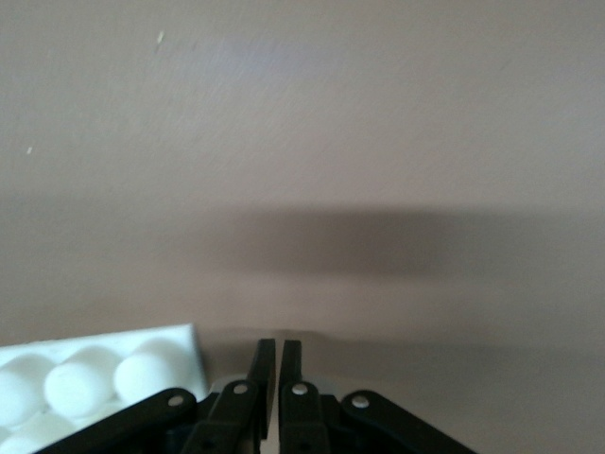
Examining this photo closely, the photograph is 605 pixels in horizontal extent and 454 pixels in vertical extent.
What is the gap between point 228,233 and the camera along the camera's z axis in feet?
0.550

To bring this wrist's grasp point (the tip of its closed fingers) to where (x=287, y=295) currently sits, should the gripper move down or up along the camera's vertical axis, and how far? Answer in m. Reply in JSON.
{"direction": "up", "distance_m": 0.029}

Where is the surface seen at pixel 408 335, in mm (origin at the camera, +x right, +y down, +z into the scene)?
(49, 50, 171)

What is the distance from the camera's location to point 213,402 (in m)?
0.119

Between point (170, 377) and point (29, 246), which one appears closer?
point (170, 377)

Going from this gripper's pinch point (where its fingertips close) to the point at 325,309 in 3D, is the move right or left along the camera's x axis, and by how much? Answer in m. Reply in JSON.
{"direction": "right", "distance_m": 0.020}

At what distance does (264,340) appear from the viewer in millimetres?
159

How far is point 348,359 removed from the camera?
0.174 m

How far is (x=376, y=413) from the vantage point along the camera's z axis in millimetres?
103

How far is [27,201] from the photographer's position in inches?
6.65

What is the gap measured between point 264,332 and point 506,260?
11.6 cm

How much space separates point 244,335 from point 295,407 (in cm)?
7.2

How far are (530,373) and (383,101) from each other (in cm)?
14.4

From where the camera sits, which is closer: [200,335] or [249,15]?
[249,15]

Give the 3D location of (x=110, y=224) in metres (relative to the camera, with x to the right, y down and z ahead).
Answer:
(-0.091, -0.002, 0.169)

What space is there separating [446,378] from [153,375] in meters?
0.132

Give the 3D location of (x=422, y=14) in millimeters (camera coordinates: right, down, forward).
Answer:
(49, -89, 151)

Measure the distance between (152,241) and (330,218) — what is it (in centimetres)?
8.3

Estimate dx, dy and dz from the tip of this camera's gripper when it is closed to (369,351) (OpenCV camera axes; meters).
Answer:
(0.041, -0.002, 0.009)

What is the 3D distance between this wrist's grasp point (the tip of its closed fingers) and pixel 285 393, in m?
0.050

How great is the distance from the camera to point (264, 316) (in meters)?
0.173

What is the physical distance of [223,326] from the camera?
6.85 inches

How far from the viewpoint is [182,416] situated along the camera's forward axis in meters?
0.105

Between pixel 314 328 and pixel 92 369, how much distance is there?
97 millimetres
